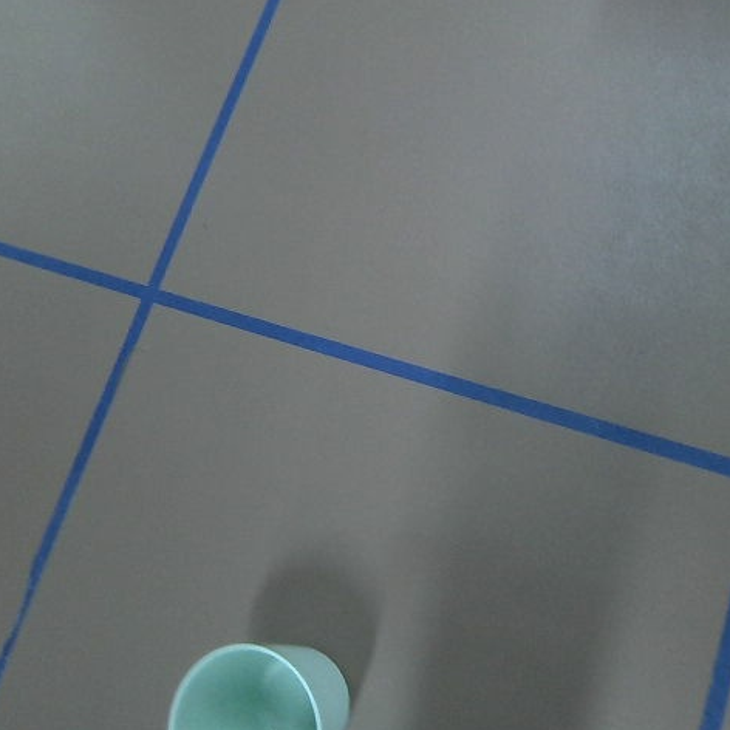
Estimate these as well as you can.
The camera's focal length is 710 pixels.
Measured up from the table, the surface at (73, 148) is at 0mm.
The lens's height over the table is 423mm.
